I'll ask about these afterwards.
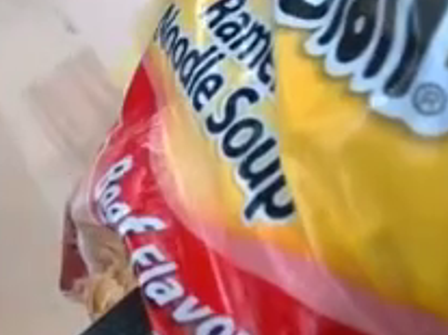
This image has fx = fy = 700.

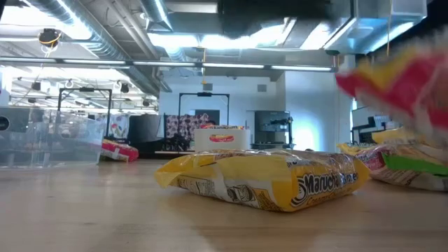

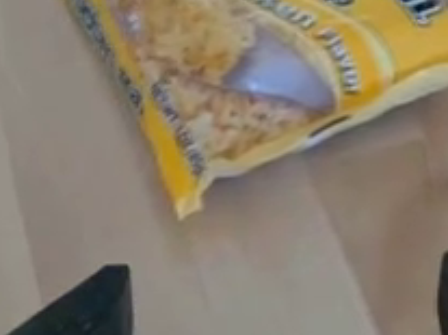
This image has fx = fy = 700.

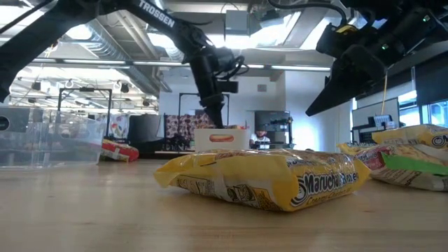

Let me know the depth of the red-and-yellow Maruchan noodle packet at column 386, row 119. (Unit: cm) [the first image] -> 7.0cm
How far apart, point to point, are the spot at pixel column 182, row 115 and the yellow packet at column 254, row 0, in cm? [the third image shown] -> 4.6cm
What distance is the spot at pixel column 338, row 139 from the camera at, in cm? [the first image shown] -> 7.2cm
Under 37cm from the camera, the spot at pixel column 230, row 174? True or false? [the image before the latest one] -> true
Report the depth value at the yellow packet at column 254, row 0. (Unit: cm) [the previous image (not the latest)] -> 22.4cm
